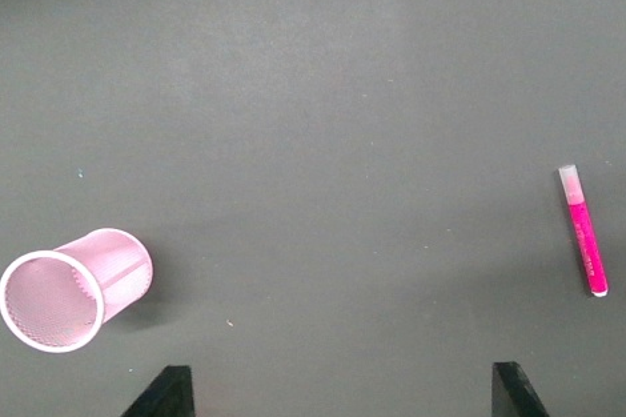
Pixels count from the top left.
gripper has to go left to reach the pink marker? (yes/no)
No.

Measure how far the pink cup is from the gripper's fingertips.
434 mm.

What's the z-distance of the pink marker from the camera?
491 mm.

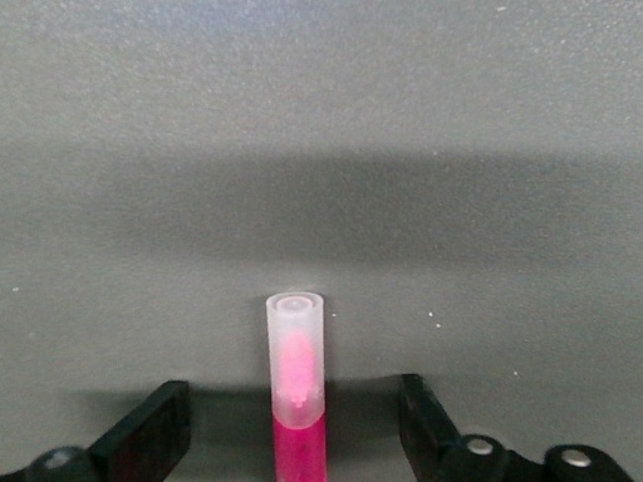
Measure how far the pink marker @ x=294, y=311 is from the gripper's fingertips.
53 mm.

